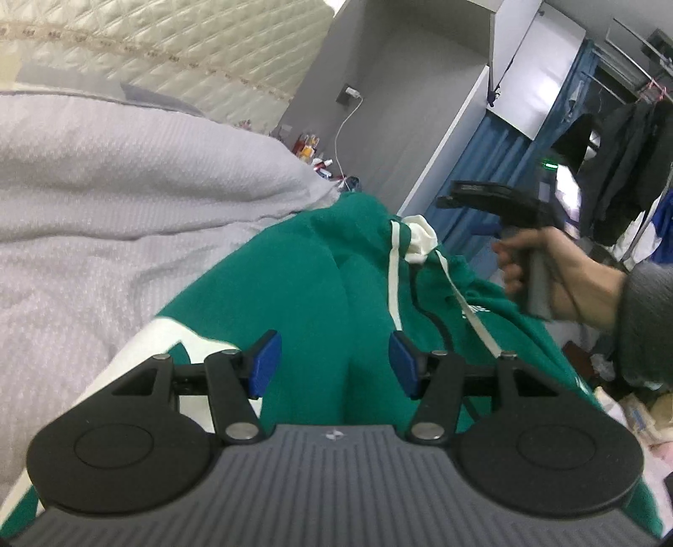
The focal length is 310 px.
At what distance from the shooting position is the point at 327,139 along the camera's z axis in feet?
4.23

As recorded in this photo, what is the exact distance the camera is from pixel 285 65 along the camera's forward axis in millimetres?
771

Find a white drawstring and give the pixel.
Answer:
(471, 316)

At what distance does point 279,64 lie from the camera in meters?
0.75

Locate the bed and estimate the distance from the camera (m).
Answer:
(105, 219), 0.222 m

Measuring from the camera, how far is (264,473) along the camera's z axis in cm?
4.9

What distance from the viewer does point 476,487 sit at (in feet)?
0.14

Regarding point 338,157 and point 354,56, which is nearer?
point 354,56

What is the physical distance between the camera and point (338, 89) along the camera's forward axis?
1145 millimetres

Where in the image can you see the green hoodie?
(303,269)

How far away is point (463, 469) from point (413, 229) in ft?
1.60

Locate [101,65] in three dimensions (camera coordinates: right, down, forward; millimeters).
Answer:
(-429, -367, 363)

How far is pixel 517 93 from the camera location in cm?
154.7

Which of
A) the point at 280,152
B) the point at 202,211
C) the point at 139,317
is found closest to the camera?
the point at 139,317

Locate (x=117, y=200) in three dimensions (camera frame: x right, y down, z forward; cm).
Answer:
(-20.1, -6.1, 23.5)

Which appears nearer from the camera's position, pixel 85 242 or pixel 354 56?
pixel 85 242

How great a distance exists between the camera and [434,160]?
3.929 feet

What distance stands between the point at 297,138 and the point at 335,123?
0.24 m

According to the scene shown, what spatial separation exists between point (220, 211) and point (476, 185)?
0.29 meters

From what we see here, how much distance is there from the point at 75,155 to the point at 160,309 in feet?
0.50
